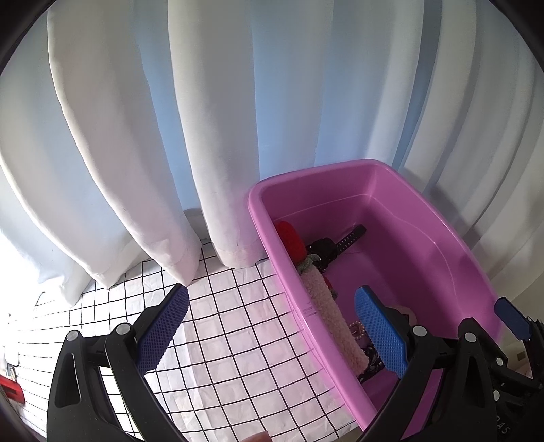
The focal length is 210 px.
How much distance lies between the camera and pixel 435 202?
15.47 inches

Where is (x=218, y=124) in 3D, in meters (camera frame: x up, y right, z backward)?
(0.094, -0.049, -0.168)

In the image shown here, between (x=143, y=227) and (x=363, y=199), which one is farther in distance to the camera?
(x=363, y=199)

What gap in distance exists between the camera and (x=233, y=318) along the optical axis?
30.6 cm

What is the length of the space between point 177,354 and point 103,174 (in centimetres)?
27.0

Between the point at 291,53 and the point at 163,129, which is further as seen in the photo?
the point at 163,129

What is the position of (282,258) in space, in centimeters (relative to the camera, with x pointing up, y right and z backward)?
(-2.5, 0.9, -17.1)

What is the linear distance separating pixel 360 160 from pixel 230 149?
19.6 cm

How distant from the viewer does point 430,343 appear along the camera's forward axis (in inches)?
2.21

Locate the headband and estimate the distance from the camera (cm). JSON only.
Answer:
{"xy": [335, 320], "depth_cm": 24.0}

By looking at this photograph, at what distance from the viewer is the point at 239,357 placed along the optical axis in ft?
0.87

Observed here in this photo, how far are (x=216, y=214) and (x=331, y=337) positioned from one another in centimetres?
18.1

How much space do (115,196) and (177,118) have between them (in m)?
0.12

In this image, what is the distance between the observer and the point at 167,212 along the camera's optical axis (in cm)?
25.4

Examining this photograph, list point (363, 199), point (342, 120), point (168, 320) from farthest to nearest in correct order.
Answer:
1. point (363, 199)
2. point (342, 120)
3. point (168, 320)

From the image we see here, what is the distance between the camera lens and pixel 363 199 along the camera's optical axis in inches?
13.16

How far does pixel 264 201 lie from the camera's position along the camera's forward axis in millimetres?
241

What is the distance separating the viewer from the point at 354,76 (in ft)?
0.70

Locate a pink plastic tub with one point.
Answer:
(452, 258)

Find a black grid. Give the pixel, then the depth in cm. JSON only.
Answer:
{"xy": [224, 340], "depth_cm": 28.1}
